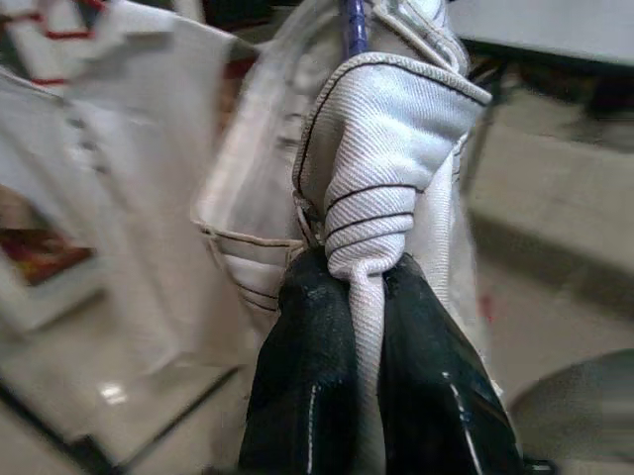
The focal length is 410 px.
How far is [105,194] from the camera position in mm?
511

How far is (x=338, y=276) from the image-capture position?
7.3 cm

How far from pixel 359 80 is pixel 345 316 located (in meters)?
0.047

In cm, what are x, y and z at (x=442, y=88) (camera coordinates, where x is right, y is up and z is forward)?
(2.6, 3.2, 8.4)

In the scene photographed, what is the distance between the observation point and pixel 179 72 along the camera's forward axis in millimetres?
420

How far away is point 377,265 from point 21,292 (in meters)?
1.137

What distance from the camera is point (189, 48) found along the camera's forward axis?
0.402m

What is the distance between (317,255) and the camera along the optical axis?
0.078m

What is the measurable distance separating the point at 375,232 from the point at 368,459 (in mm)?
39

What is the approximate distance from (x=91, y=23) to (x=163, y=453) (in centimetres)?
80.4

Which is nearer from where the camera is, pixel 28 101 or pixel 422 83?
pixel 422 83

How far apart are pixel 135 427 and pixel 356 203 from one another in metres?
0.992

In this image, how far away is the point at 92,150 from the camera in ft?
1.554

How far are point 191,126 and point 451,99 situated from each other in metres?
0.430

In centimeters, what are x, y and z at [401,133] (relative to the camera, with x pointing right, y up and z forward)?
(1.7, 2.2, 8.1)

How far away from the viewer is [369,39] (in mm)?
103

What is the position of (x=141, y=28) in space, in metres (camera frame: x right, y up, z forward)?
(-0.173, 0.206, 0.382)

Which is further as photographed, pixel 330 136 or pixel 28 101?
pixel 28 101

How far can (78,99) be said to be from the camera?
1.434 feet

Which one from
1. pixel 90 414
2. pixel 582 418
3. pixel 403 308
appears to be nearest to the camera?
pixel 403 308

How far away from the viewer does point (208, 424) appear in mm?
874

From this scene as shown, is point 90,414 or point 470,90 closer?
point 470,90

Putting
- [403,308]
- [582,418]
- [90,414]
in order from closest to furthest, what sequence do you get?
[403,308] → [582,418] → [90,414]
